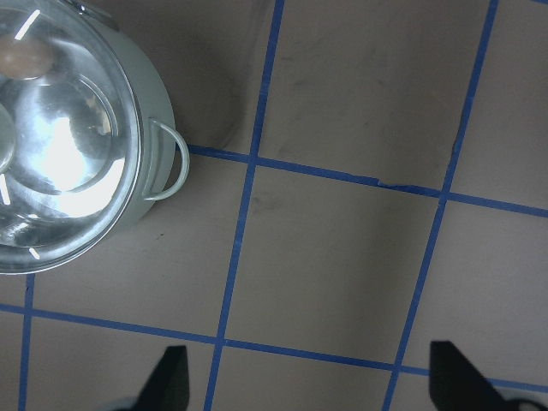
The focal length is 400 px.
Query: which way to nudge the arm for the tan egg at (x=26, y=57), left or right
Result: Left
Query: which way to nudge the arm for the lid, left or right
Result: Left
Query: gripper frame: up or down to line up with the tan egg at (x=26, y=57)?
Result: Up
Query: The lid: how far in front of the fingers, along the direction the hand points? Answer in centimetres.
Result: Roughly 26.2 cm
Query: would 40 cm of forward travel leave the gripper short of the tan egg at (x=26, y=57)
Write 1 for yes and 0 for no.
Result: 0
